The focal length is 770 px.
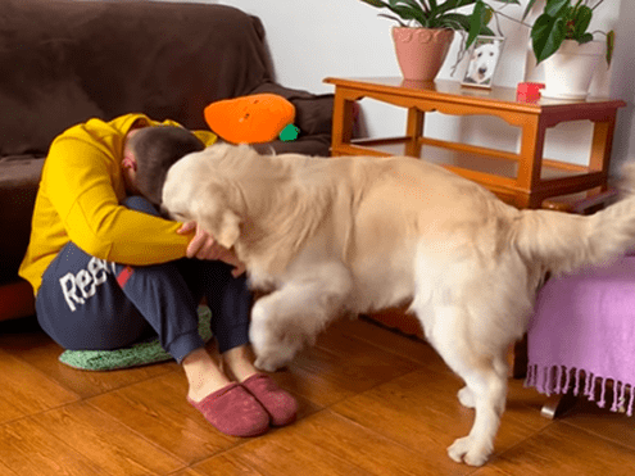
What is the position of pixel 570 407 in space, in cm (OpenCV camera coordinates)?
(67, 45, 205)

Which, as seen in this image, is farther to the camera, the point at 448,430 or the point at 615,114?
the point at 615,114

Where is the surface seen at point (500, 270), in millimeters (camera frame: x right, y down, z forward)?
(401, 70, 1687)

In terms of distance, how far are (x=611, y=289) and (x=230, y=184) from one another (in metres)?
0.91

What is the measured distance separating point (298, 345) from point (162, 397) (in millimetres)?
419

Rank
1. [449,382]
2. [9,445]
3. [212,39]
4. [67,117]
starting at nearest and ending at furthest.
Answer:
[9,445] < [449,382] < [67,117] < [212,39]

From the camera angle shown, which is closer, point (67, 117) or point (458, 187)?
point (458, 187)

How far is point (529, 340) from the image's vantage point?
6.36 feet

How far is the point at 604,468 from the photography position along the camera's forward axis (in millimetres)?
1776

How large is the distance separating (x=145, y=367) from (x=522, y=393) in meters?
1.06

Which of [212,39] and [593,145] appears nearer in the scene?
[593,145]

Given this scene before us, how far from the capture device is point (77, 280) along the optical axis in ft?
6.52

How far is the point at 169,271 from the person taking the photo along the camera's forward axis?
1.93m

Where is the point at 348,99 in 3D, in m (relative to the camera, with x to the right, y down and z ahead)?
(0.10, -0.46, 2.55)

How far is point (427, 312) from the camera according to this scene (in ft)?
5.74

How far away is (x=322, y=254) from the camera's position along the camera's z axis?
177 centimetres

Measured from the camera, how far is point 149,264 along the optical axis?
189 centimetres

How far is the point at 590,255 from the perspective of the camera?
5.56 ft

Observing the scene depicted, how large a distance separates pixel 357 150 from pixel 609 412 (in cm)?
111

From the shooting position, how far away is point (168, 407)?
196 centimetres

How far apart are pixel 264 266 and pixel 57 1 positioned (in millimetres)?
1726

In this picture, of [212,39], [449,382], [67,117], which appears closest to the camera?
[449,382]

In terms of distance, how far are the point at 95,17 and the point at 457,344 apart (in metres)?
2.00
